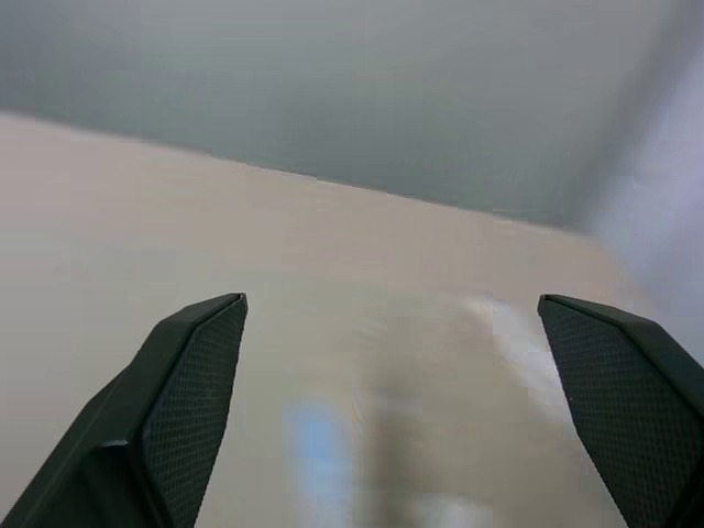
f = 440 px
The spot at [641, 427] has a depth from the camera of 2.7 inches.
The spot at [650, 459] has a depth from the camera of 2.6 inches.
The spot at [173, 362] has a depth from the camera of 2.6 inches.
